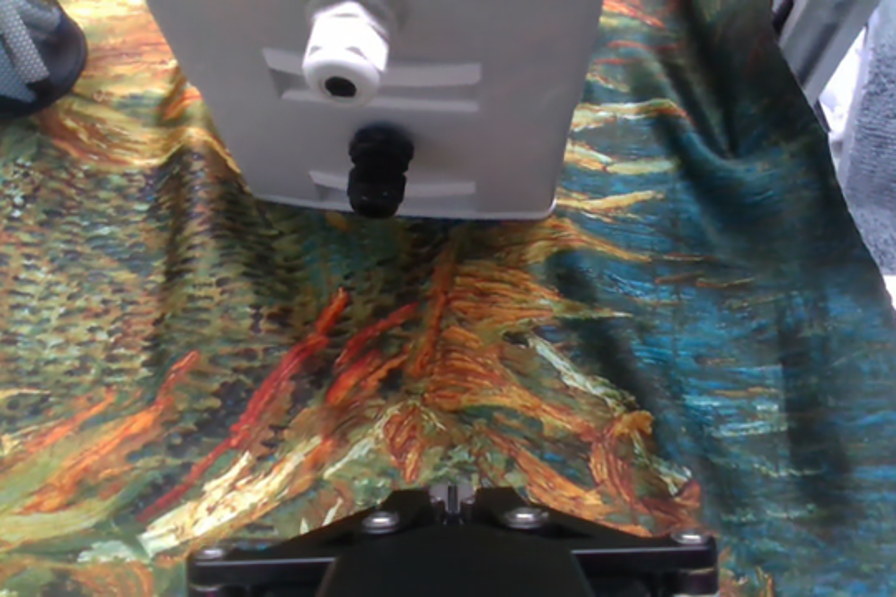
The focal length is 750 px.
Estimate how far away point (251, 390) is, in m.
0.367
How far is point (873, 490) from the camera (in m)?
0.339
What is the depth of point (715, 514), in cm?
34.4
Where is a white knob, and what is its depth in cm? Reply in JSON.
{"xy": [345, 48], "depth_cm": 24.3}
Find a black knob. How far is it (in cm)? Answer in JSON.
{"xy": [379, 166], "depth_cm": 32.8}
